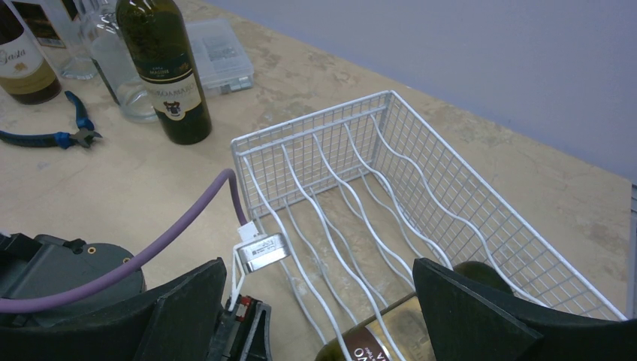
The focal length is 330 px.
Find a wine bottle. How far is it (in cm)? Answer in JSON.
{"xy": [149, 18], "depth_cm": 36.8}
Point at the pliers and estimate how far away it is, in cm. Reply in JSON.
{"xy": [62, 139], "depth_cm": 48.3}
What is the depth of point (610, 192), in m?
0.52
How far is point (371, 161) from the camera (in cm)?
49.4
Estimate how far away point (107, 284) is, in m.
0.17
